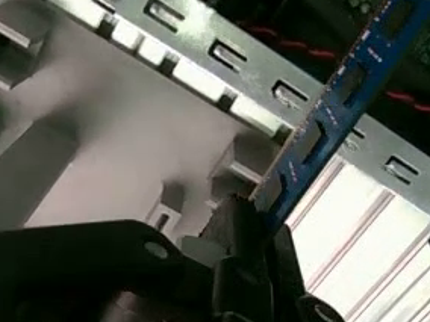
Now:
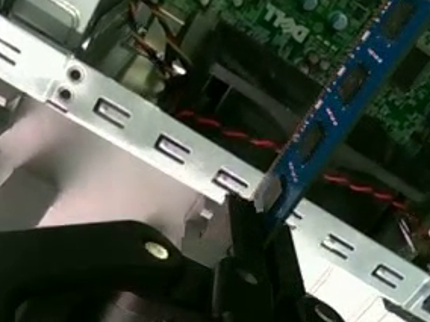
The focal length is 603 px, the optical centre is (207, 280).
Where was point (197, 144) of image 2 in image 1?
[254, 51]
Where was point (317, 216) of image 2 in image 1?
[380, 136]
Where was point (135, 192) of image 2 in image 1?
[161, 143]
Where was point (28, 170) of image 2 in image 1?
[47, 122]
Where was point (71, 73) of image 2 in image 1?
out of view
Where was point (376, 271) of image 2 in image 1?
out of view
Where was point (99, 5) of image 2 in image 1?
out of view
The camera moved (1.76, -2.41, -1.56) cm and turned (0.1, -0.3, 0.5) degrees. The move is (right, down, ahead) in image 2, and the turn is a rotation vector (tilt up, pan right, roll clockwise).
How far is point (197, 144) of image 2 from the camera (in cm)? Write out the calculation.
Same point in image 1: (254, 51)
Lens distortion: small
Corrected for the turn = (254, 51) rotated by (-0.1, 0.3, -0.5) degrees = (255, 52)
Parallax in y = 52 - 144 = -92 px
Pixels from centre = 52 - 280 = -228 px
Depth = (focal length * move down - pixels from centre * move ahead) / parallax = (603 * (-2.41) - (-228) * (-1.56)) / (-92) = (-1453.23 - 355.68) / (-92) = -1808.91 / (-92) = 19.7 cm
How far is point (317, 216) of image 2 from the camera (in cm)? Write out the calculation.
Same point in image 1: (380, 136)
Lens distortion: small
Corrected for the turn = (380, 136) rotated by (-0.1, 0.3, -0.5) degrees = (382, 135)
Parallax in y = 135 - 216 = -81 px
Pixels from centre = 135 - 280 = -145 px
Depth = (focal length * move down - pixels from centre * move ahead) / parallax = (603 * (-2.41) - (-145) * (-1.56)) / (-81) = (-1453.23 - 226.2) / (-81) = -1679.43 / (-81) = 20.7 cm
